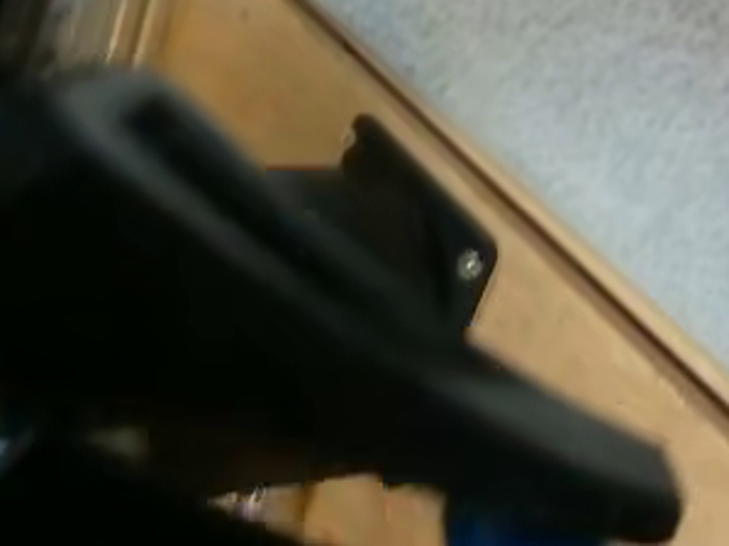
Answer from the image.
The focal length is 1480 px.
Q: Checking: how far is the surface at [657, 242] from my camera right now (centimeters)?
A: 37.6 cm.
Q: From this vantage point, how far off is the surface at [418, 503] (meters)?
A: 0.461 m.
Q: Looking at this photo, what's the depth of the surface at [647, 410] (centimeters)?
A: 38.0 cm.
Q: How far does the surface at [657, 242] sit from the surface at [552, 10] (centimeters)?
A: 7.5 cm.
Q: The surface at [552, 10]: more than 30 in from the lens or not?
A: No.
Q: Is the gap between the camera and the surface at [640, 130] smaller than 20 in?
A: Yes.
